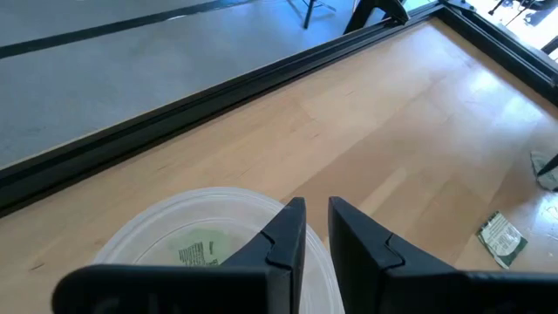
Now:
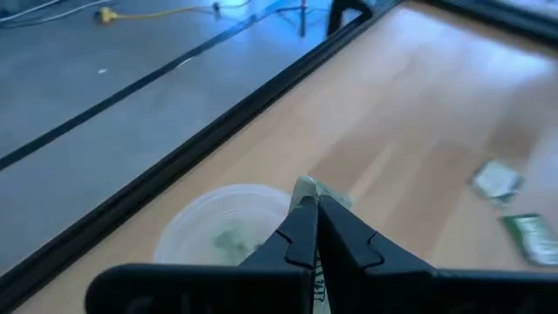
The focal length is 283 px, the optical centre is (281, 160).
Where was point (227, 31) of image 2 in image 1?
[226, 0]
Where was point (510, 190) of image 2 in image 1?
[513, 252]
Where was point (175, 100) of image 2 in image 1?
[156, 56]
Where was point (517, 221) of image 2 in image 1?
hidden
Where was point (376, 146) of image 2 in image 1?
[385, 169]
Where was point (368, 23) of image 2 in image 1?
[397, 29]
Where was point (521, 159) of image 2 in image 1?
[526, 219]
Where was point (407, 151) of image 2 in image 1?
[417, 182]
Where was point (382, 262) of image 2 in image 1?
on the gripper
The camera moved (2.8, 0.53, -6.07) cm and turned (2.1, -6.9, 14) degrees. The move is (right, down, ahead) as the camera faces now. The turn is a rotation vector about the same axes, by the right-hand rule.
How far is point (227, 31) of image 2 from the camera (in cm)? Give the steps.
Match in image 1: (226, 0)
Lens distortion: small
Corrected for the turn = (226, 0) rotated by (-2.1, 6.9, -14) degrees = (227, 30)
Parallax in y = 30 − 31 = -1 px, too small to triangulate
Estimated depth ≈ 206.5 cm
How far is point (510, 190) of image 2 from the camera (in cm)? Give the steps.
Match in image 1: (513, 252)
Lens distortion: small
Corrected for the turn = (513, 252) rotated by (-2.1, 6.9, -14) degrees = (599, 204)
Parallax in x = 599 − 510 = 89 px
Pixels from centre = 599 − 281 = 318 px
Depth = (focal length × move right − pixels from centre × move ahead) / parallax = (283 × 2.8 − 318 × (-6.07)) / 89 = (792.4 − (-1930.26)) / 89 = 2722.66 / 89 = 30.6 cm
